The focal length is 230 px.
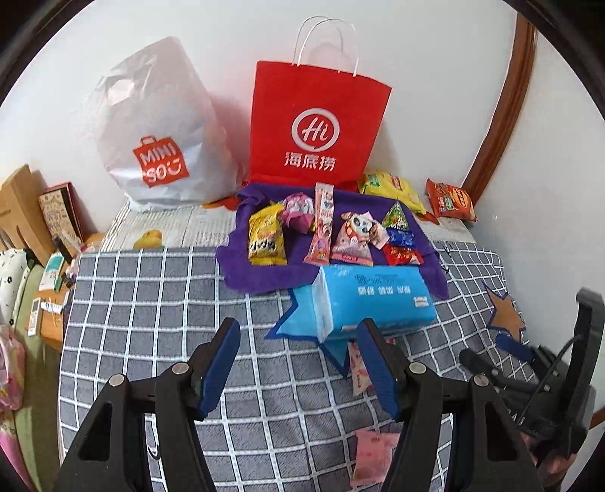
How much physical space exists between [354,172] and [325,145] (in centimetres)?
8.4

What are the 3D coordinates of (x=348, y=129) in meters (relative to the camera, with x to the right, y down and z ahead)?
(0.089, -0.238, 0.359)

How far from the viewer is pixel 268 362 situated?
254mm

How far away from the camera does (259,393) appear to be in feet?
0.744

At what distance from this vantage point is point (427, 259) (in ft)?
1.232

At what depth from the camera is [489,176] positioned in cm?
52.4

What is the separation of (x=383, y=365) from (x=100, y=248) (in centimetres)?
46.2

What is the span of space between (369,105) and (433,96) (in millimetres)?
278

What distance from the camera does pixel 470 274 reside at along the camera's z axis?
0.413 m

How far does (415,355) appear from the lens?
285 millimetres

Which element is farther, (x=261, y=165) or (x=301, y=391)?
(x=261, y=165)

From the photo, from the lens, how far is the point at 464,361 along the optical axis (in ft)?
0.535

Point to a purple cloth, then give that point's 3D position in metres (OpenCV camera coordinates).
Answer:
(242, 273), at (-0.071, 0.013, 0.291)

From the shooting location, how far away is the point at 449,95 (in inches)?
15.39

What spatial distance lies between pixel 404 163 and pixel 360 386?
0.568m

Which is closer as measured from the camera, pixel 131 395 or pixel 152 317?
pixel 131 395

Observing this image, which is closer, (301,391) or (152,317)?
(301,391)

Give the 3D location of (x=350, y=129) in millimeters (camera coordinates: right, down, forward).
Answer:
(92, -238, 359)
